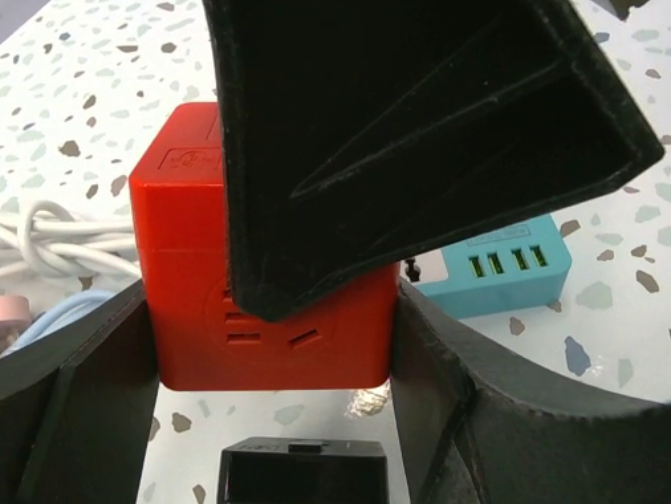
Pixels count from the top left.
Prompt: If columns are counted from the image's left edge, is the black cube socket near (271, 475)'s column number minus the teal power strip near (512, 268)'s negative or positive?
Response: Negative

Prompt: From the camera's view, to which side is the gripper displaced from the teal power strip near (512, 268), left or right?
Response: Left

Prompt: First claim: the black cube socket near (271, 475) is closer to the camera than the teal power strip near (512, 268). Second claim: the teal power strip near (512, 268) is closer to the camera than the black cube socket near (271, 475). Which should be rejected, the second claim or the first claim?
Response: The second claim

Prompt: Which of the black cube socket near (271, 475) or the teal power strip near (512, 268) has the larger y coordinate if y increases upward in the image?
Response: The teal power strip

